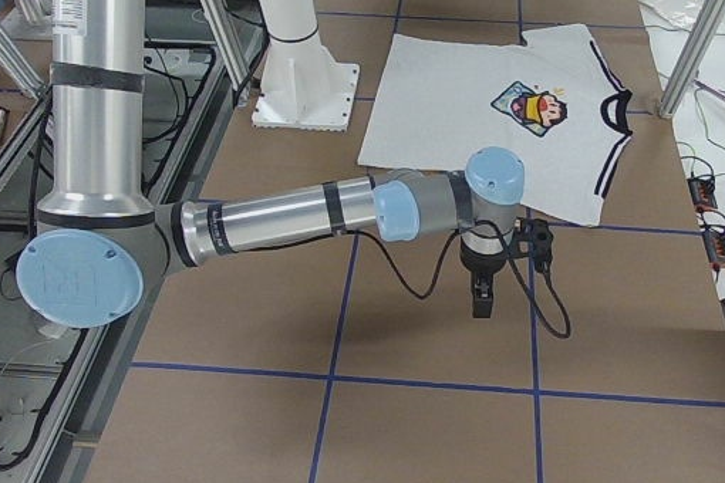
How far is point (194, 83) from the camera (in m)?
2.62
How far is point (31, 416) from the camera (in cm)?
168.8
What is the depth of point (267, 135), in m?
1.40
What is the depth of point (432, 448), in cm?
95.0
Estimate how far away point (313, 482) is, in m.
0.92
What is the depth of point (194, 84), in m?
2.61
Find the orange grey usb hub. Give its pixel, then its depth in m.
(702, 192), 1.381 m
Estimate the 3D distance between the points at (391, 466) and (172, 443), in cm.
40.2
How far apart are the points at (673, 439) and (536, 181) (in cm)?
63.8
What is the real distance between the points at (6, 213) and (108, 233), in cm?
210.5
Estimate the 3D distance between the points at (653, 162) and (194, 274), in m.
1.14
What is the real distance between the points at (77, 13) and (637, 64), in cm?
145.4
